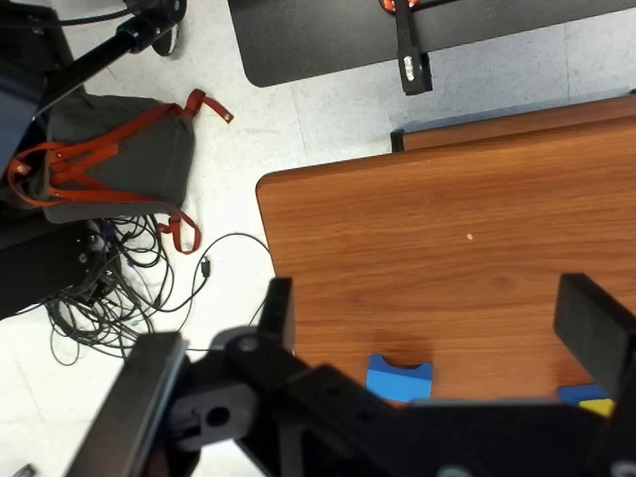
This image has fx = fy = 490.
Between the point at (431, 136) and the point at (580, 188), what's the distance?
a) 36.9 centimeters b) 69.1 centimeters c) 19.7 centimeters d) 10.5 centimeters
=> b)
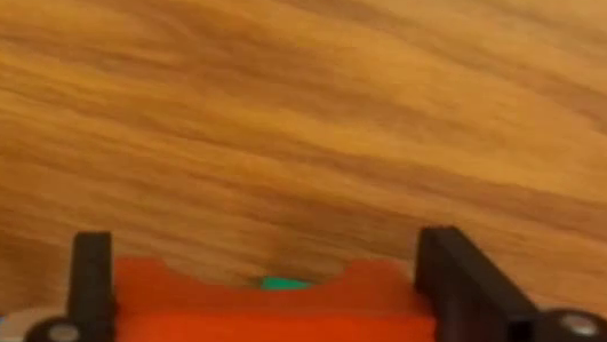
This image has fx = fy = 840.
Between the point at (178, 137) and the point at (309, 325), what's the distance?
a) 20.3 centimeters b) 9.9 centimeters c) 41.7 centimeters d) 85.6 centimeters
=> b)
